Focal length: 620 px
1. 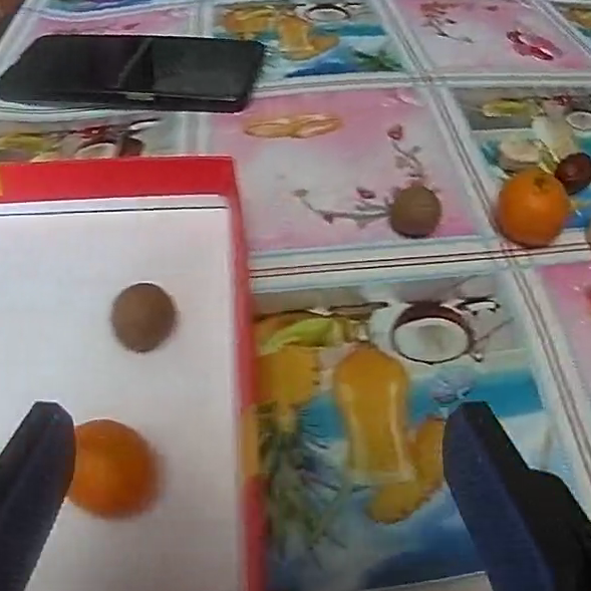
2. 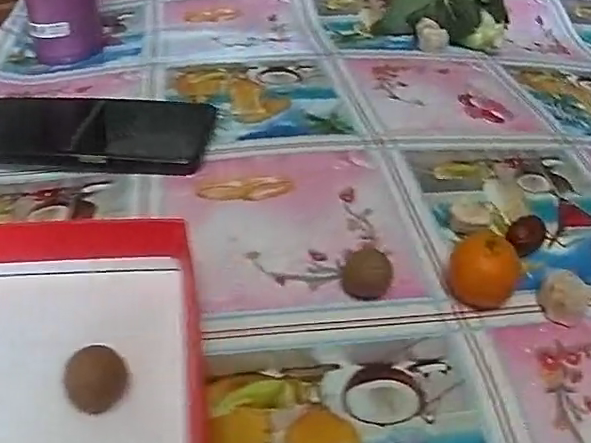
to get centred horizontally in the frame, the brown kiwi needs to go right.
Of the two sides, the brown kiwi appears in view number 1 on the left.
